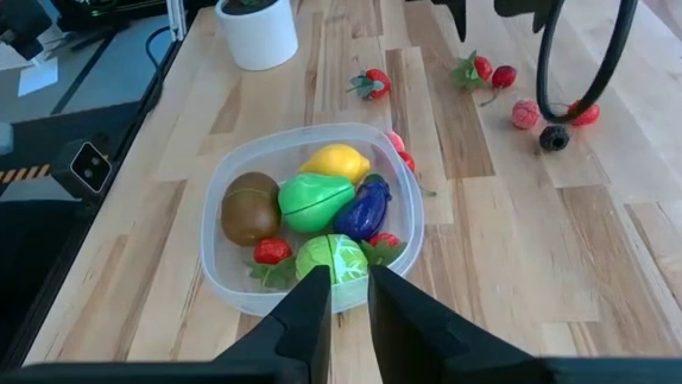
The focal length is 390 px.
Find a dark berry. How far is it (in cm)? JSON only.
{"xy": [554, 137], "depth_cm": 34.1}
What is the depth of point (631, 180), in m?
0.318
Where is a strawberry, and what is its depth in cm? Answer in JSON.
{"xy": [372, 83], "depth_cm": 42.4}
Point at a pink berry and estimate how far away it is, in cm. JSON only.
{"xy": [525, 117], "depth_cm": 36.5}
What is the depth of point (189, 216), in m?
0.382
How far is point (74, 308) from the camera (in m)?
0.341
